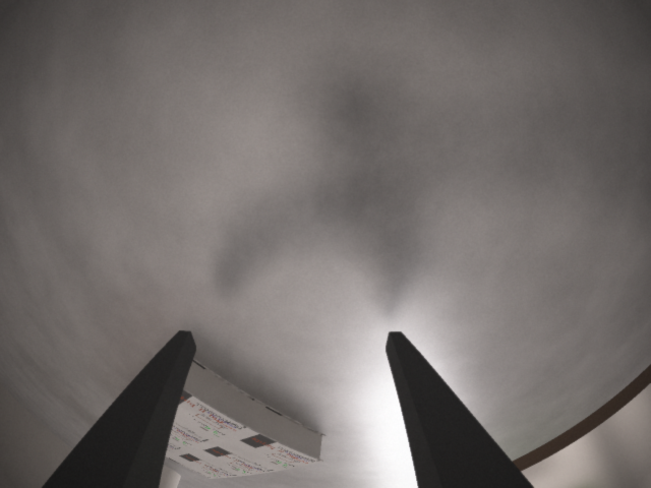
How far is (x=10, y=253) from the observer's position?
0.13m

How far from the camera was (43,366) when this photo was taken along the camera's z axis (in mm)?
211

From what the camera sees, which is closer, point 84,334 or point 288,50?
point 288,50

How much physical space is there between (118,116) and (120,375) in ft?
0.62

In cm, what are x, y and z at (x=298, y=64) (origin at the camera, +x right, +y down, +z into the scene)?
(-0.8, -5.4, 7.5)

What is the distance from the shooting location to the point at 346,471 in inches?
7.97

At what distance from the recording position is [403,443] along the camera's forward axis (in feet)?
0.55

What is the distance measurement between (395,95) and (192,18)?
72 millimetres

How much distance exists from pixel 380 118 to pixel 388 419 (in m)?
0.16

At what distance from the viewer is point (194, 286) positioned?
0.379 feet

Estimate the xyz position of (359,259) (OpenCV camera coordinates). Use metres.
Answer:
(0.012, 0.006, 0.103)

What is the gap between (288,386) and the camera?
0.465 feet

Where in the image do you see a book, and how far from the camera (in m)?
(235,431), 0.138 m

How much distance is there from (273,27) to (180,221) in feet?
0.25

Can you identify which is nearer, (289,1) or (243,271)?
(289,1)

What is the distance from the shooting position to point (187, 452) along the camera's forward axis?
176 millimetres

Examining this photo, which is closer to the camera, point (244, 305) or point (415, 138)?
point (415, 138)

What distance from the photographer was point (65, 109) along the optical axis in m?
0.08
